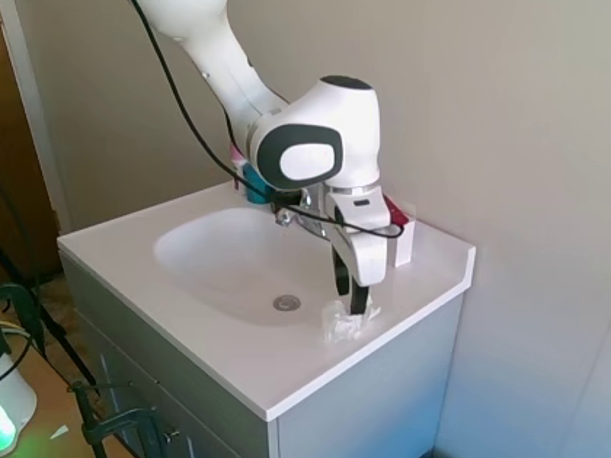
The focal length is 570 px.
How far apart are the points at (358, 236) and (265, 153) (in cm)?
16.0
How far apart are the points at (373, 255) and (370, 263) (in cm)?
1.3
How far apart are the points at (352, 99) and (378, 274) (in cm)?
22.7
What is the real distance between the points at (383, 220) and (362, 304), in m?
0.155
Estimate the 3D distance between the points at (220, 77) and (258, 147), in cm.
11.6
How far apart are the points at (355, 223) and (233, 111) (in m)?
0.224
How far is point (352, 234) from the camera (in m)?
0.754
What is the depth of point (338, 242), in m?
0.846
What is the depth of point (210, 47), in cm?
69.3
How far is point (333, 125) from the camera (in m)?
0.708
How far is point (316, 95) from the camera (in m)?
0.703
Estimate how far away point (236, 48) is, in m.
0.717
